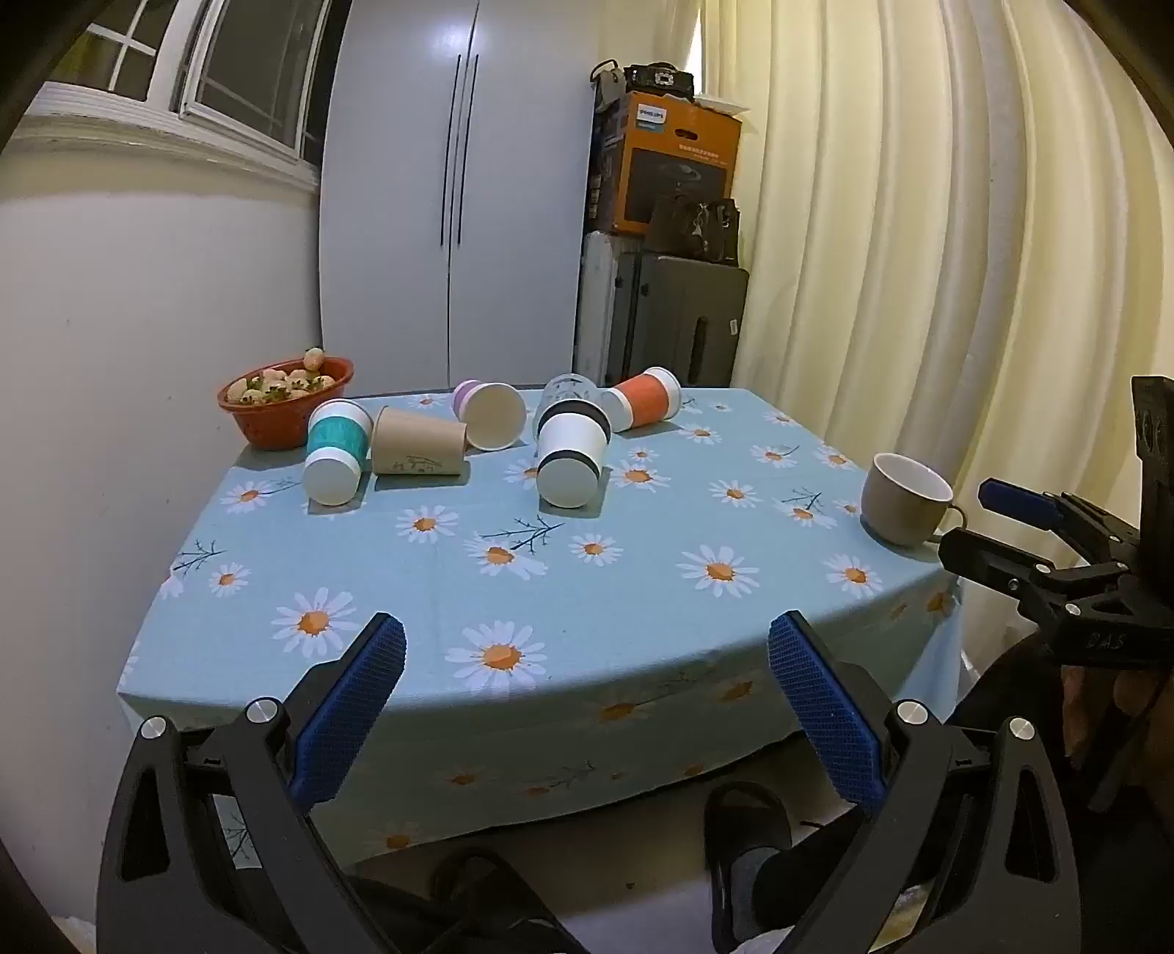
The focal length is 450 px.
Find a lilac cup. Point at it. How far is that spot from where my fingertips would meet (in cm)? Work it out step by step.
Where the fingertips would meet: at (588, 609), depth ≈ 13.1 cm
Lilac cup: at (490, 413), depth ≈ 47.3 cm
Ahead = object depth − fingertip depth = 47.3 − 13.1 = 34.2 cm
Right of the fingertips ≈ -10.5 cm
Down from the fingertips ≈ -11.8 cm
Straight-line distance = √(ahead² + right² + down²) = √(34.2² + (-10.5)² + (-11.8)²) = 37.7 cm
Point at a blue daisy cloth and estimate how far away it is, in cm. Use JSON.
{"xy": [588, 588], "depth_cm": 32.2}
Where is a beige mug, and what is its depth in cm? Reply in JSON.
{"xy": [907, 500], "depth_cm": 35.8}
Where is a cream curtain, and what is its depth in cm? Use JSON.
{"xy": [918, 221], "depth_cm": 70.9}
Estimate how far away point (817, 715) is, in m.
0.076
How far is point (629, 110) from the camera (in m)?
1.093
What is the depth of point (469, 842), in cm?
45.5
